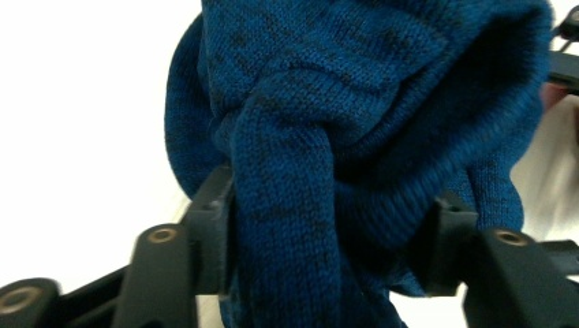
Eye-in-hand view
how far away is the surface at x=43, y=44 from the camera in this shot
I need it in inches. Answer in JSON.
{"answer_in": 6.1}
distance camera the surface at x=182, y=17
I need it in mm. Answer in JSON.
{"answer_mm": 169}
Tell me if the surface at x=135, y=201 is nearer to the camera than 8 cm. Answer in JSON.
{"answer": false}
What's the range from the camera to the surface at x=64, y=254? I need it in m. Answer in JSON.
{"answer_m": 0.142}
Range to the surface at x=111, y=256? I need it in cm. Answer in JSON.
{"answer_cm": 14.5}
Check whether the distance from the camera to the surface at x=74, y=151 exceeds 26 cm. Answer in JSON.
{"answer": false}
